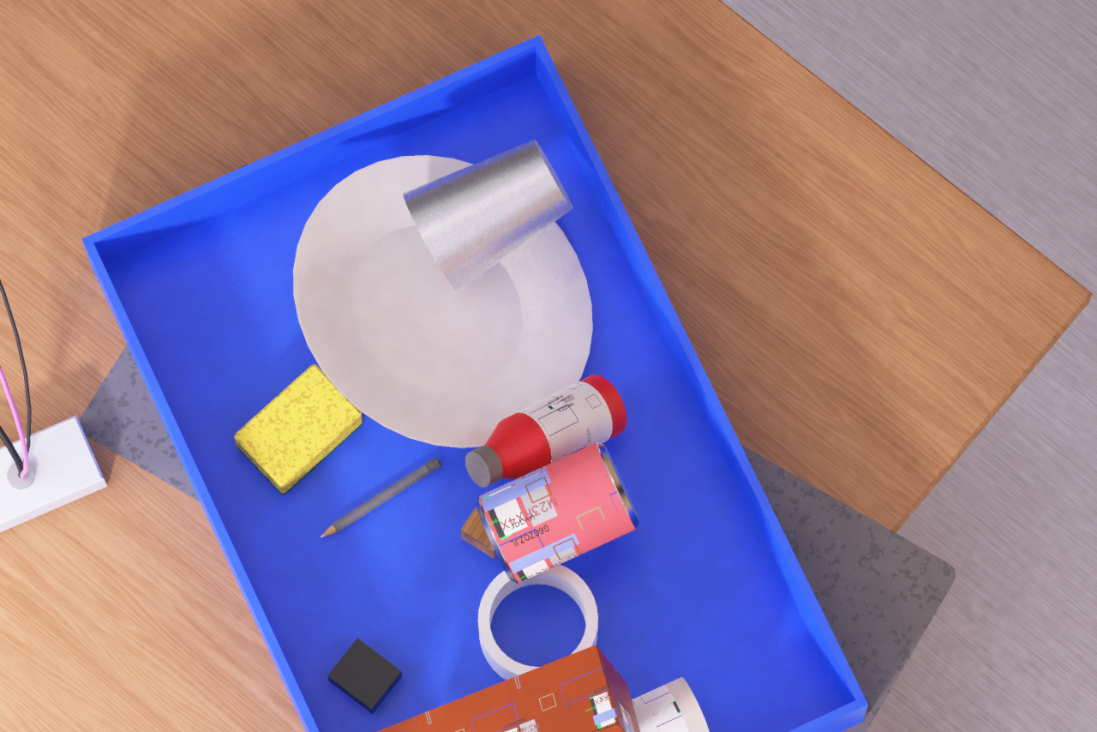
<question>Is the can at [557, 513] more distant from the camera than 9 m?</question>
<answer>no</answer>
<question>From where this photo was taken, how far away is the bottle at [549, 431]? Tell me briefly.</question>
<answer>Along the camera's viewing axis, the bottle at [549, 431] is 3.89 m out.</answer>
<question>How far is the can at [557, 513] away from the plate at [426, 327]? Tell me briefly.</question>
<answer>Going straight from the can at [557, 513] to the plate at [426, 327] covers 0.22 m.</answer>
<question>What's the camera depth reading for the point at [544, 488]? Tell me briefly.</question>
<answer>Relative to the camera, the point at [544, 488] sits at a depth of 3.84 m.</answer>
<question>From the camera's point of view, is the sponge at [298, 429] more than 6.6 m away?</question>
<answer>no</answer>
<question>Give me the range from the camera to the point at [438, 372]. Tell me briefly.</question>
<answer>The range from the camera to the point at [438, 372] is 3.95 m.</answer>
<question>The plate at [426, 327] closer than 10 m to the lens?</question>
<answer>yes</answer>
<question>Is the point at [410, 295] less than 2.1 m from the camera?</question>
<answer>no</answer>
